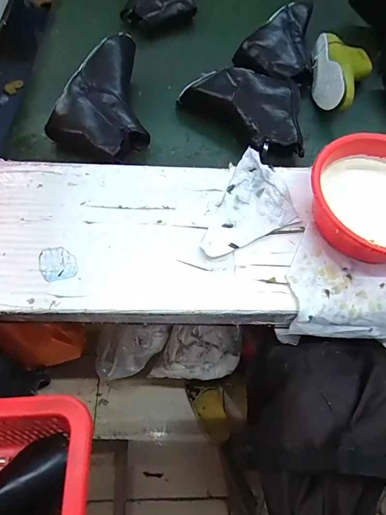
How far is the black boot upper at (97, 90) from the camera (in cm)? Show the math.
Endpoints: (119, 32), (119, 162)
True size ≈ 22.4 cm
Size in the image = 162 - 32 = 130 px
Focal length ≈ 340 px
Distance from the camera = focal length * true size / size in the image = 340 * 22.4 / 130 = 58.6 cm
